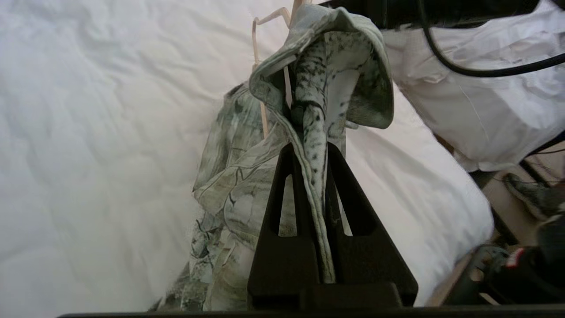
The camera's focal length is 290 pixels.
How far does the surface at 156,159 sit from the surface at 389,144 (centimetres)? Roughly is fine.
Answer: approx 41 cm
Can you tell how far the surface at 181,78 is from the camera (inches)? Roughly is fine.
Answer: Looks like 19 in.
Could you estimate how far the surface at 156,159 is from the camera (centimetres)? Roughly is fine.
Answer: Somewhere near 40 cm.
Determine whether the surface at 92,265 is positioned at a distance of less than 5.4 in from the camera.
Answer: no
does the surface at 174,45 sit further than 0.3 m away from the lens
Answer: yes
